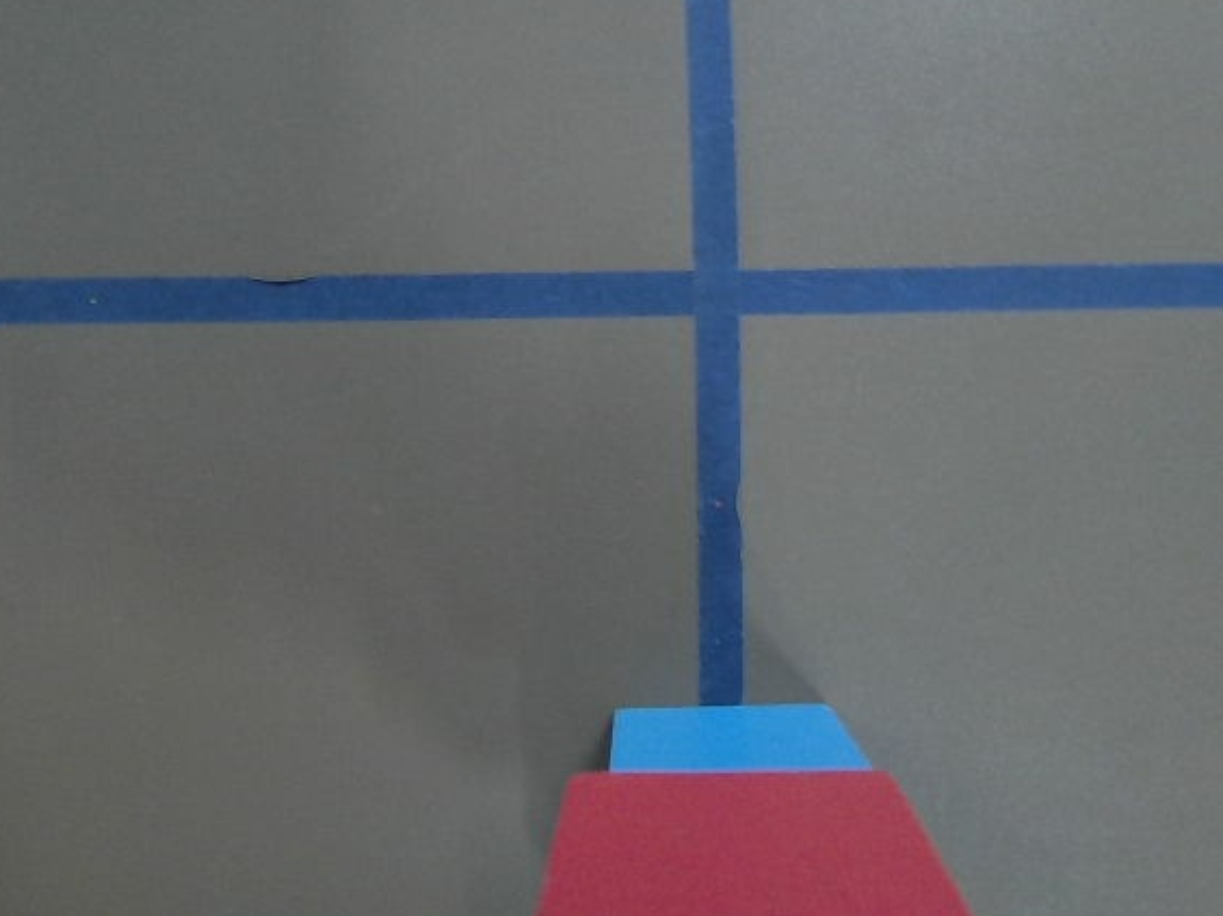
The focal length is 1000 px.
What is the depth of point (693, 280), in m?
0.22
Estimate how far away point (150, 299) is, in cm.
22.0
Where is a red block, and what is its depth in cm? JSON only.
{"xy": [667, 858], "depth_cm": 13.3}
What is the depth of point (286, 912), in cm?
22.3
